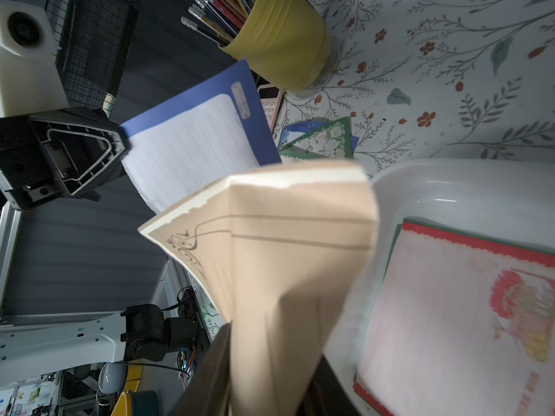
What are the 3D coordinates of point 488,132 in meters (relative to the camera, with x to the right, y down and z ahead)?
(0.185, -0.062, 0.214)

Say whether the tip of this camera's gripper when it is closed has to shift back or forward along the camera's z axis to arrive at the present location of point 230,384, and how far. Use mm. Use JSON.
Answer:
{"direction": "back", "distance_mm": 28}

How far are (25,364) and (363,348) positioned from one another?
1.522 feet

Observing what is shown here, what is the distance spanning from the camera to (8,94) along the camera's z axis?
0.16 meters

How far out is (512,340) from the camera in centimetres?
17.8

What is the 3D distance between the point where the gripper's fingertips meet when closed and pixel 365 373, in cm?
21.0

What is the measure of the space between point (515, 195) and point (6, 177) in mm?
385

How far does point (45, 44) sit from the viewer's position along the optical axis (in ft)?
0.55

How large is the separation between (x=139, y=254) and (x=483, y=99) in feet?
2.61

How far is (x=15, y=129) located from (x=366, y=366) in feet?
1.19

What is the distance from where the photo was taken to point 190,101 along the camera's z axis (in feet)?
0.54

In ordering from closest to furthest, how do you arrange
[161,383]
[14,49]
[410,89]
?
[14,49], [410,89], [161,383]

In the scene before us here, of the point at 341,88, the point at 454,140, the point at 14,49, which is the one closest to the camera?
the point at 14,49

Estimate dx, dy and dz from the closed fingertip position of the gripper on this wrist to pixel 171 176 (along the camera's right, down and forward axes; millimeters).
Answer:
(-79, -72, 83)

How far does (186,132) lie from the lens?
17.0 centimetres

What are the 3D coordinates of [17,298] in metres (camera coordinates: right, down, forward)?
(-0.655, 0.213, 0.554)

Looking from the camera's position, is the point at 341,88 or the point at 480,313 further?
the point at 341,88

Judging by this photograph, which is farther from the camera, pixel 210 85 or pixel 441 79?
pixel 441 79

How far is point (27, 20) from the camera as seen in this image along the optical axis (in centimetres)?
15.8

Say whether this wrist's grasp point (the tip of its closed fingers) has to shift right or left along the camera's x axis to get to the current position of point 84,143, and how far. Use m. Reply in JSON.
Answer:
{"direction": "left", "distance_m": 0.152}

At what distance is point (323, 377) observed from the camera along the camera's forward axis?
0.07 m

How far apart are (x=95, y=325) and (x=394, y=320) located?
46.4 centimetres

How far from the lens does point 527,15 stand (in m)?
0.21

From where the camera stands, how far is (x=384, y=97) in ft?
0.96

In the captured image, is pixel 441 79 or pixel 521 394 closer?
pixel 521 394

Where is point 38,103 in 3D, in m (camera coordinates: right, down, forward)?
(-0.187, -0.076, 0.171)

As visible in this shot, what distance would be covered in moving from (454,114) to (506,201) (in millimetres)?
90
